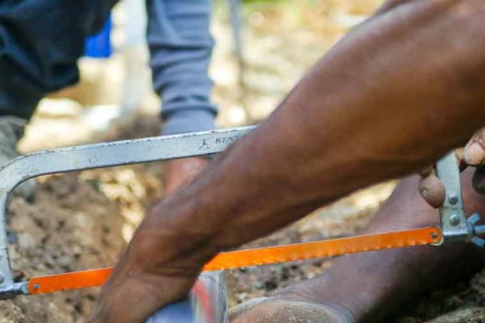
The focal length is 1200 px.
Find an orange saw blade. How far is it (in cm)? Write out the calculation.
Location: (257, 258)
Opposite edges: (28, 287), (441, 235)
Apparent span = sqrt((441 - 28)**2 + (287 - 235)**2) = 416 px
Actual span ~ 33.2 cm
Depth = focal length * actual span / apparent span = 1200 * 33.2 / 416 = 95.8 cm
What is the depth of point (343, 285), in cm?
101.5
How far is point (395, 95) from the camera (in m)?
0.727
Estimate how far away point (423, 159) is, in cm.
74.5
